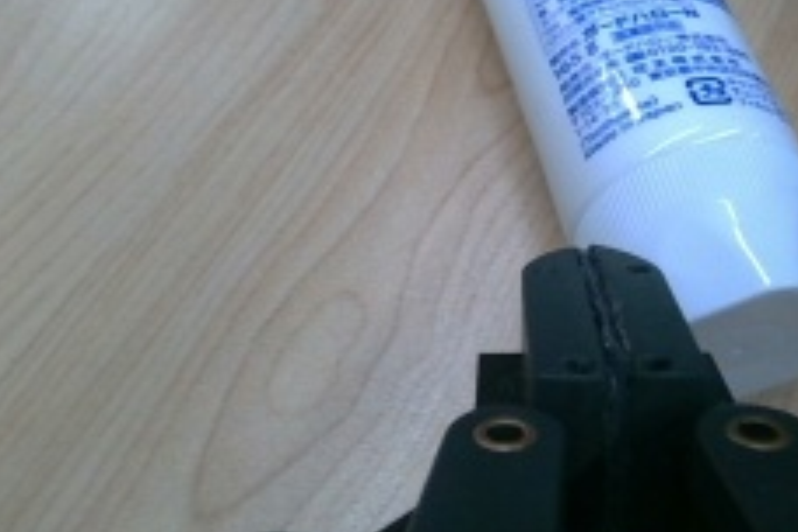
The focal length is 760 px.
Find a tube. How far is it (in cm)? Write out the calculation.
Location: (666, 141)
Edges: (536, 146), (751, 53)
Apparent span = √((751 − 536)² + (146 − 53)²) = 234 px
True span ≈ 4.2 cm
Depth = focal length × true span ÷ apparent span = 760 × 4.2 ÷ 234 = 13.6 cm
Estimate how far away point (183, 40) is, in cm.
16.8
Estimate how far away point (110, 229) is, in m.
0.15
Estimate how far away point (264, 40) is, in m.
0.17
